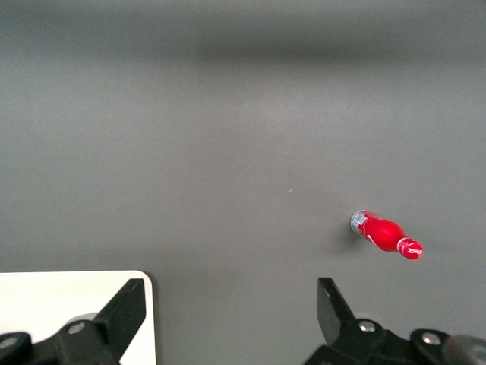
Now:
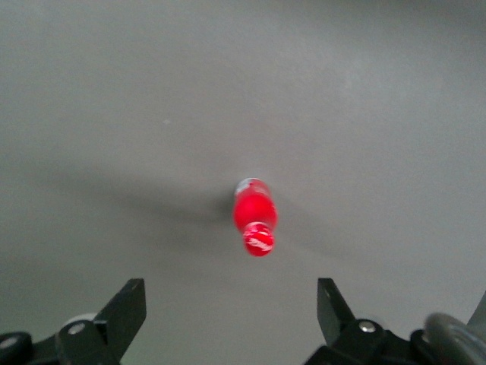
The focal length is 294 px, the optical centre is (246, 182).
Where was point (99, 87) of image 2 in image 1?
[238, 181]
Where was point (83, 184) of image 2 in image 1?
[242, 251]
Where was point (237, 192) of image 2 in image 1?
[356, 224]
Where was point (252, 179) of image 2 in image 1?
[362, 211]
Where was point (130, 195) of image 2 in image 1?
[276, 248]
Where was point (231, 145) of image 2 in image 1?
[338, 192]
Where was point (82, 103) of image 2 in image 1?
[229, 195]
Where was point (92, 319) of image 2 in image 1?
on the gripper
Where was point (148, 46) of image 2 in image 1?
[265, 144]
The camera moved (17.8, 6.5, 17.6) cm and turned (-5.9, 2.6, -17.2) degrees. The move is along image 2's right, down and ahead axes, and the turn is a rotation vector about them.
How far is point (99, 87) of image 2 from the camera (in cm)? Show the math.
In image 1: (238, 181)
Lens distortion: small
Without the rotation = (238, 181) rotated by (5.9, -2.6, 17.2) degrees = (230, 147)
Parallax in x = 230 - 99 = 131 px
Pixels from centre = 230 - 246 = -16 px
Depth = (focal length * move right - pixels from centre * move ahead) / parallax = (294 * 17.8 - (-16) * 17.6) / 131 = (5233.2 - (-281.6)) / 131 = 5514.8 / 131 = 42.1 cm
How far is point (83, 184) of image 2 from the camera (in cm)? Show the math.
In image 1: (242, 251)
Lens distortion: small
Without the rotation = (242, 251) rotated by (5.9, -2.6, 17.2) degrees = (214, 214)
Parallax in x = 214 - 83 = 131 px
Pixels from centre = 214 - 246 = -32 px
Depth = (focal length * move right - pixels from centre * move ahead) / parallax = (294 * 17.8 - (-32) * 17.6) / 131 = (5233.2 - (-563.2)) / 131 = 5796.4 / 131 = 44.2 cm
